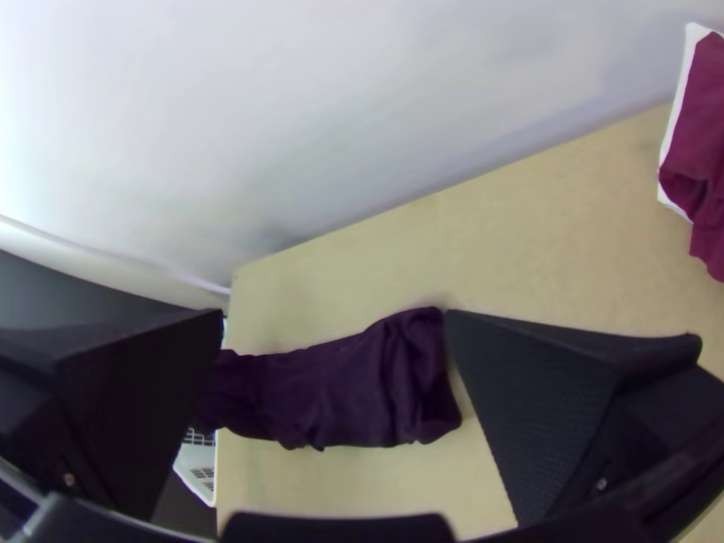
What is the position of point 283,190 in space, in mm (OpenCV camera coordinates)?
(-147, -150, 620)

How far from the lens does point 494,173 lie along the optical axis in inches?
15.65

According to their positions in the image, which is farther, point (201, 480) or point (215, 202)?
point (201, 480)

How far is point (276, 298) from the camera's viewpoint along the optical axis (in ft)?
2.28

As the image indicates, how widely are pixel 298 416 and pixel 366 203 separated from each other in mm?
412

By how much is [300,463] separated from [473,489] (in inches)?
12.58

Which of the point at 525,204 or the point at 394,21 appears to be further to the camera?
the point at 525,204

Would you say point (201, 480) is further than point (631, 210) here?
Yes

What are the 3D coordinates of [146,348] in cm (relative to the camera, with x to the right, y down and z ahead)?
(-4.5, 1.8, 6.2)

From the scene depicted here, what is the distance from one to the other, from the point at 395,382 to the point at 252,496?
0.48 m

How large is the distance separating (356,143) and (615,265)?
389 mm

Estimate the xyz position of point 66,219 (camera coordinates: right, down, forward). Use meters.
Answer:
(-0.816, -0.116, 0.691)

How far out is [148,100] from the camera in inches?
14.34

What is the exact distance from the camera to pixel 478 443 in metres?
0.33

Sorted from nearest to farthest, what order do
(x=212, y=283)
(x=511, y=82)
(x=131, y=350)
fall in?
(x=131, y=350)
(x=511, y=82)
(x=212, y=283)

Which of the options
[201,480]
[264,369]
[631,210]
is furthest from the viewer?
[201,480]

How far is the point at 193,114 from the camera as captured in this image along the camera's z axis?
408 mm

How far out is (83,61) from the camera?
27.0 centimetres

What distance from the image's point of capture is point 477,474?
32.3 cm

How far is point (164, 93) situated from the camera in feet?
1.17

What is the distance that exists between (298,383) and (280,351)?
0.11 m

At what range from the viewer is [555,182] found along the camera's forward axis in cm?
33.5

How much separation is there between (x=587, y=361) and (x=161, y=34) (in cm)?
43.8
